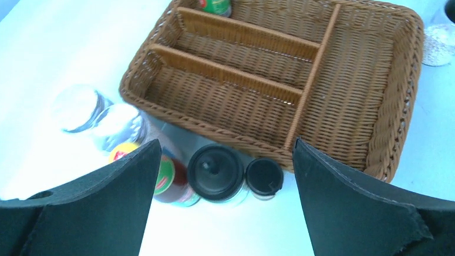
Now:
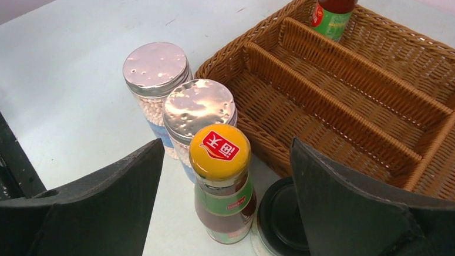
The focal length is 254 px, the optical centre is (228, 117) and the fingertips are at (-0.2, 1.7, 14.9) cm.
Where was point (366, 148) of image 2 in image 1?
[272, 96]
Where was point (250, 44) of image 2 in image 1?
[155, 45]
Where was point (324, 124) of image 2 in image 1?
[238, 88]
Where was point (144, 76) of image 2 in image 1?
[70, 119]
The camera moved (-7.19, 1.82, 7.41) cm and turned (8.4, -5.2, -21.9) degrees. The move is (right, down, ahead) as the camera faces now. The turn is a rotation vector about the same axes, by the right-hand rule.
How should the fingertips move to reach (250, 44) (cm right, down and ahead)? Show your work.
Same point in image 1: (155, 45)
Lens distortion: small
Without the rotation = (155, 45) rotated by (-8.4, 5.2, 21.9) degrees = (204, 68)
Parallax in x = 204 − 250 = -46 px
Pixels from centre = 204 − 228 = -24 px
Depth = (focal length × move right − pixels from centre × move ahead) ÷ parallax = (254 × (-7.19) − (-24) × 7.41) ÷ (-46) = (-1826.26 − (-177.84)) ÷ (-46) = -1648.42 ÷ (-46) = 35.8 cm
Right of the camera = (x − centre x) × depth ÷ focal length = (250 − 228) × 35.8 ÷ 254 = 3.1 cm
Down from the camera = (y − centre y) × depth ÷ focal length = (44 − 117) × 35.8 ÷ 254 = -10.3 cm
Offset = (right, down, depth) − fingertips = (3.1, -10.3, 35.8) − (-0.2, 1.7, 14.9) = (3.3, -12.0, 20.9) cm
Between the fingers? no
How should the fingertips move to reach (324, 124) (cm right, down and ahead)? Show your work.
Same point in image 1: (238, 88)
Lens distortion: small
Without the rotation = (238, 88) rotated by (-8.4, 5.2, 21.9) degrees = (264, 135)
Parallax in x = 264 − 324 = -60 px
Pixels from centre = 264 − 228 = 36 px
Depth = (focal length × move right − pixels from centre × move ahead) ÷ parallax = (254 × (-7.19) − 36 × 7.41) ÷ (-60) = (-1826.26 − 266.76) ÷ (-60) = -2093.02 ÷ (-60) = 34.9 cm
Right of the camera ≈ 13.4 cm
Down from the camera ≈ 0.9 cm
Offset = (right, down, depth) − fingertips = (13.4, 0.9, 34.9) − (-0.2, 1.7, 14.9) = (13.6, -0.8, 20.0) cm
Between the fingers? no
